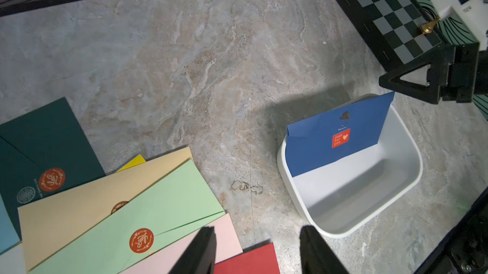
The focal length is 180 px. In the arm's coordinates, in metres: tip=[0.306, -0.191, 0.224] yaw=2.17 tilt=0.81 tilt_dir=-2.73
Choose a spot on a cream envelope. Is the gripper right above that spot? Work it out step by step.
Cream envelope: at (56, 218)
Spot straight below the gripper: (232, 206)
Gap right in the picture: about -0.242 m
Gap up in the picture: about -0.013 m
Picture right, in the arm's axes = (cos(yaw), sin(yaw)) = (cos(2.17), sin(2.17)) = (-0.564, 0.826)
Picture up, in the arm's axes = (-sin(yaw), cos(yaw)) = (-0.826, -0.564)
Move = gap right * picture right + gap up * picture up = -0.242 * (-0.564, 0.826) + (-0.013) * (-0.826, -0.564) = (0.147, -0.193) m
Target = tip + move = (0.306, -0.191) + (0.147, -0.193) = (0.453, -0.384) m
Distance to move = sqrt(0.147^2 + (-0.193)^2) = 0.243 m
Lined up (within 0.02 m)? 0.243 >= 0.02, so no
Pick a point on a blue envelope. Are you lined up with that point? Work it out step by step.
Blue envelope: at (331, 135)
Spot straight below the gripper: (232, 206)
Gap right in the picture: about 0.155 m
Gap up in the picture: about 0.105 m
Picture right, in the arm's axes = (cos(yaw), sin(yaw)) = (cos(2.17), sin(2.17)) = (-0.564, 0.826)
Picture up, in the arm's axes = (-sin(yaw), cos(yaw)) = (-0.826, -0.564)
Move = gap right * picture right + gap up * picture up = 0.155 * (-0.564, 0.826) + 0.105 * (-0.826, -0.564) = (-0.174, 0.069) m
Target = tip + move = (0.306, -0.191) + (-0.174, 0.069) = (0.132, -0.122) m
Distance to move = sqrt((-0.174)^2 + 0.069^2) = 0.187 m
Lined up (within 0.02 m)? 0.187 >= 0.02, so no
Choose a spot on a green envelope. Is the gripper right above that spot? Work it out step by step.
Green envelope: at (178, 204)
Spot straight below the gripper: (232, 206)
Gap right in the picture: about -0.083 m
Gap up in the picture: about 0.003 m
Picture right, in the arm's axes = (cos(yaw), sin(yaw)) = (cos(2.17), sin(2.17)) = (-0.564, 0.826)
Picture up, in the arm's axes = (-sin(yaw), cos(yaw)) = (-0.826, -0.564)
Move = gap right * picture right + gap up * picture up = -0.083 * (-0.564, 0.826) + 0.003 * (-0.826, -0.564) = (0.044, -0.070) m
Target = tip + move = (0.306, -0.191) + (0.044, -0.070) = (0.350, -0.261) m
Distance to move = sqrt(0.044^2 + (-0.070)^2) = 0.083 m
Lined up (within 0.02 m)? 0.083 >= 0.02, so no
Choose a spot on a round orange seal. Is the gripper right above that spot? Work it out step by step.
Round orange seal: at (52, 177)
Spot straight below the gripper: (232, 206)
Gap right in the picture: about -0.256 m
Gap up in the picture: about 0.039 m
Picture right, in the arm's axes = (cos(yaw), sin(yaw)) = (cos(2.17), sin(2.17)) = (-0.564, 0.826)
Picture up, in the arm's axes = (-sin(yaw), cos(yaw)) = (-0.826, -0.564)
Move = gap right * picture right + gap up * picture up = -0.256 * (-0.564, 0.826) + 0.039 * (-0.826, -0.564) = (0.112, -0.233) m
Target = tip + move = (0.306, -0.191) + (0.112, -0.233) = (0.418, -0.424) m
Distance to move = sqrt(0.112^2 + (-0.233)^2) = 0.259 m
Lined up (within 0.02 m)? 0.259 >= 0.02, so no
